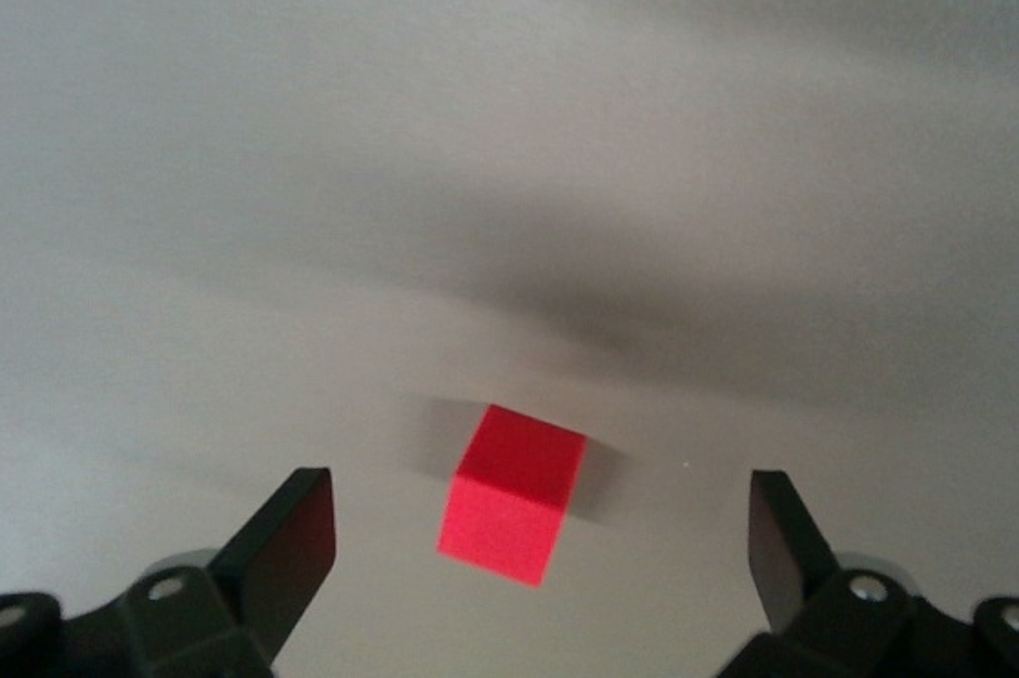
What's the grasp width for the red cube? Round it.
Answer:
0.03m
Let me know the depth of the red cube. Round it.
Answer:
0.21m
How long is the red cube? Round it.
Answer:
0.05m
